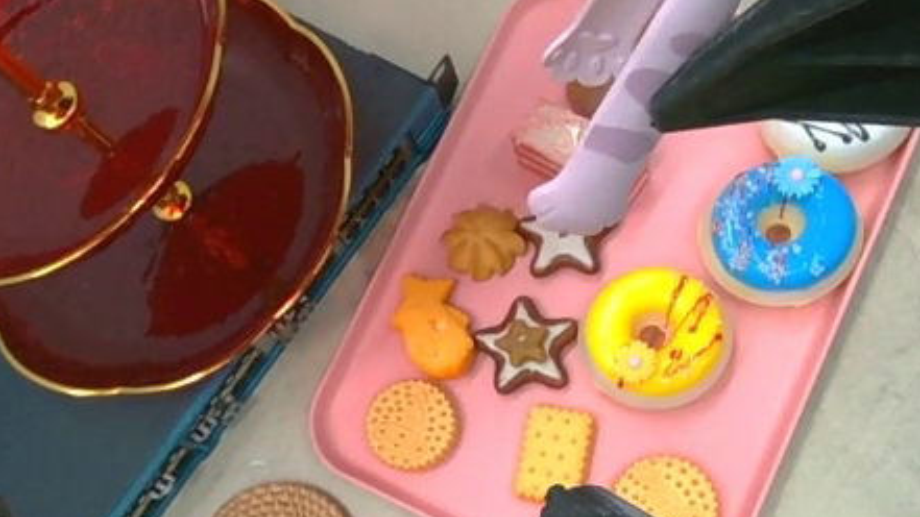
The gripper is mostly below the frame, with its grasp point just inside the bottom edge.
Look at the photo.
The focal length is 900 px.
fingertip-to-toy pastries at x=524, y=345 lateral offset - right 3.9 inches
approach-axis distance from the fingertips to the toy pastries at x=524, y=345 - 8.8 inches
